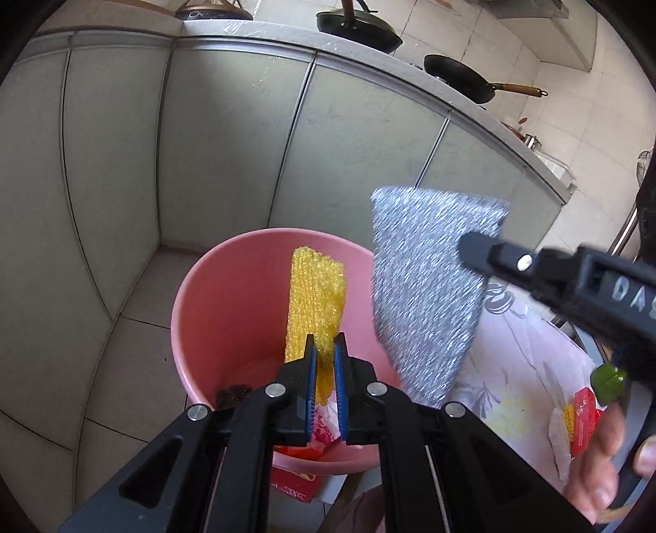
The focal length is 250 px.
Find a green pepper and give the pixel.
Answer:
(611, 381)

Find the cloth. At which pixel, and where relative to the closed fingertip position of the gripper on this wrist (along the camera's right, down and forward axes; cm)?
(426, 295), offset (6.0, -2.4, 1.2)

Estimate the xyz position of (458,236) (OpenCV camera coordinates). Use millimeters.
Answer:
(70, -22, 120)

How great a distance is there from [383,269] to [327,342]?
70 mm

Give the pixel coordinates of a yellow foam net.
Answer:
(315, 303)

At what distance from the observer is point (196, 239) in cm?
76.6

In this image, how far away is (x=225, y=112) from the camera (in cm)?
50.6

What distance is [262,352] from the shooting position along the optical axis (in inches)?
13.28

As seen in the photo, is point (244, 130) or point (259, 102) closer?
point (259, 102)

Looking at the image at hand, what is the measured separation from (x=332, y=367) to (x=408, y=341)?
0.06 meters

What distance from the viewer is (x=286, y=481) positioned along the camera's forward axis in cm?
25.6

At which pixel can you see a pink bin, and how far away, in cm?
(230, 311), 23.9 cm

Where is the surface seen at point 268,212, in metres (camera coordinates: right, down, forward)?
(-0.173, -0.199, 0.731)

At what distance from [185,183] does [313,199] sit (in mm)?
390

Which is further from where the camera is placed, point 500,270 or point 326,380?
point 326,380

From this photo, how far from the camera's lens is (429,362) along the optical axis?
0.14m

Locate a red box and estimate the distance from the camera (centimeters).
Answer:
[295,483], 25.6 centimeters

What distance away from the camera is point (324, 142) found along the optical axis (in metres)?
0.60

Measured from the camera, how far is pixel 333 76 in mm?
471

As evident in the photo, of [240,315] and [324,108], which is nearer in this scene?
[240,315]

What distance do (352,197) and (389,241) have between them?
1.963ft

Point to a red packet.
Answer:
(584, 422)

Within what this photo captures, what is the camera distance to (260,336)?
31.9 centimetres
